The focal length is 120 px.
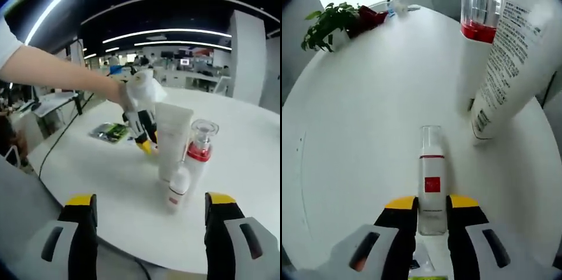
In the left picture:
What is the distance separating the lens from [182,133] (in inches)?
6.70

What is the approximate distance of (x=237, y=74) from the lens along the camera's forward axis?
5.555 feet

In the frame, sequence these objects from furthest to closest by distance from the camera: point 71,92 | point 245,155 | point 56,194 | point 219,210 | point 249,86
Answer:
point 249,86
point 71,92
point 245,155
point 56,194
point 219,210

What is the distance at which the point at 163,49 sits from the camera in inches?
151.40

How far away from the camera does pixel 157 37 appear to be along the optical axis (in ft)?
11.640

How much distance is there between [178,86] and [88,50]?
4.407 meters

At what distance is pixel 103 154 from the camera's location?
386 millimetres

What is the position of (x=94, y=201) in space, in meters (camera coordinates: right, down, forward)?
(-0.042, 0.055, 0.097)

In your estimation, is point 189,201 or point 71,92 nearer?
point 189,201

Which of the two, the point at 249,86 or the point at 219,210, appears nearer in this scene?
the point at 219,210

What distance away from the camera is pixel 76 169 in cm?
34.0

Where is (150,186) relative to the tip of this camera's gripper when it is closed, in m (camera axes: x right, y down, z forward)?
(0.000, 0.054, 0.148)

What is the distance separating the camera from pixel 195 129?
0.530 feet

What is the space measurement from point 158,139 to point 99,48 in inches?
221.83

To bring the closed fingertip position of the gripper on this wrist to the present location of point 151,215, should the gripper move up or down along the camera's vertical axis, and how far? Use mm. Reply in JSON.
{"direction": "down", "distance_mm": 95}

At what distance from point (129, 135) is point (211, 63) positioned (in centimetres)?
505.4

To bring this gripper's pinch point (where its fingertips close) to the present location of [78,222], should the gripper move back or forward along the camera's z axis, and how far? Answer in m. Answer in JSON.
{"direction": "back", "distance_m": 0.063}

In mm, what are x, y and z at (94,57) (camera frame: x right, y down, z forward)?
(-1967, -3418, 4067)

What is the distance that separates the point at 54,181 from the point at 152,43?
5.299 meters

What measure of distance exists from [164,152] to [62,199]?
287 millimetres

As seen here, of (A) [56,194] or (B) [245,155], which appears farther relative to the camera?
(B) [245,155]

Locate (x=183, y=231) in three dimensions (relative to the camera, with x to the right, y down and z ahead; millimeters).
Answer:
(79, 174, 174)

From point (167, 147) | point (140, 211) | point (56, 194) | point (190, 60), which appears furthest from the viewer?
point (190, 60)

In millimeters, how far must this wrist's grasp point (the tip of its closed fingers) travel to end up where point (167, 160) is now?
90

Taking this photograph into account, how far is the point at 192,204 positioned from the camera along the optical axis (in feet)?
0.721

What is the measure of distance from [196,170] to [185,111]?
0.092 meters

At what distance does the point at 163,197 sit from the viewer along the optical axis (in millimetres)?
246
